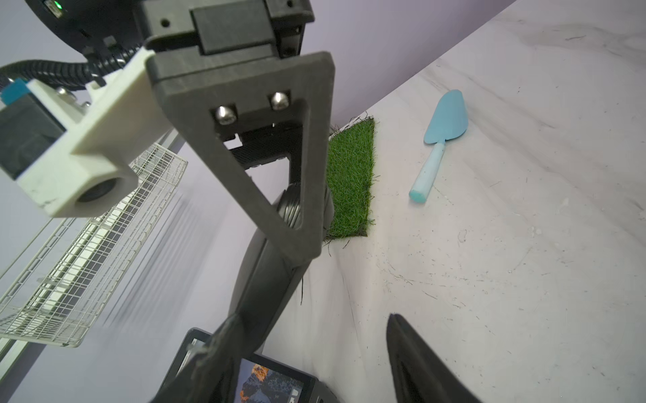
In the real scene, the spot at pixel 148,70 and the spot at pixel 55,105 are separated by 0.06 m, point to point.
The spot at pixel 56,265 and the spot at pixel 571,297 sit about 0.66 m from each other.
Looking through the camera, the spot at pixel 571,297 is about 0.19 m away.
